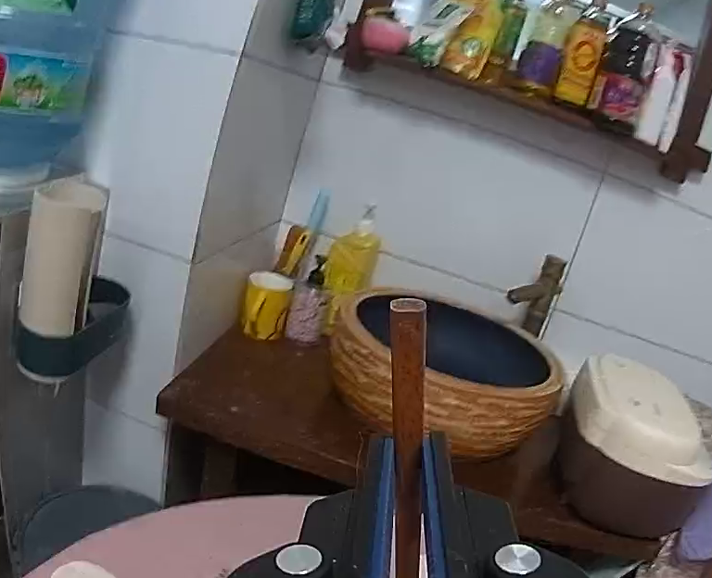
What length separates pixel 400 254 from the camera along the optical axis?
113.6cm

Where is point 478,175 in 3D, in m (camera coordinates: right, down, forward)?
(0.236, -0.221, 1.071)

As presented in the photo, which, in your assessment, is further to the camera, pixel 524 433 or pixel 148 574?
pixel 524 433

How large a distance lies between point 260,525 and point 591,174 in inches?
34.18

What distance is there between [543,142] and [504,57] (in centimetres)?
18.9

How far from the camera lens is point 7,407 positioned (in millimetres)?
659

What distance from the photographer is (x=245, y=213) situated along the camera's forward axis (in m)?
0.944

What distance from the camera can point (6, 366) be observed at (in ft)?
2.074

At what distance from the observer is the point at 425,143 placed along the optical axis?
3.524 ft

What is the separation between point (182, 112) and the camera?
0.734m

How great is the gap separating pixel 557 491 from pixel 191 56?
82.7cm

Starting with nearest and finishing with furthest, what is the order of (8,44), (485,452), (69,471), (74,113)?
(8,44) < (74,113) < (485,452) < (69,471)

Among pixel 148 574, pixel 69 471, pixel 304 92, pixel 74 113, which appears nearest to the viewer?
pixel 148 574

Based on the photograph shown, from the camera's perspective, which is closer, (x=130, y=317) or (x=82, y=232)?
(x=82, y=232)

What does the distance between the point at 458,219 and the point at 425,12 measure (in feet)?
1.371

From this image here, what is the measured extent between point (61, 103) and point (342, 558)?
0.718 metres

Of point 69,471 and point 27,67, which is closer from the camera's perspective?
point 27,67

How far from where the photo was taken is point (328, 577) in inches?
2.99

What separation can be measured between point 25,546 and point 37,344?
0.390m

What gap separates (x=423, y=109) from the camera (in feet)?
3.471

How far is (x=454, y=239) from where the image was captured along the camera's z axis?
43.70 inches

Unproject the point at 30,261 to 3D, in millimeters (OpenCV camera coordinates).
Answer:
(-379, -34, 582)

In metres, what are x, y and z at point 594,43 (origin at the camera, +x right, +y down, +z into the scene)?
(0.417, -0.446, 0.886)
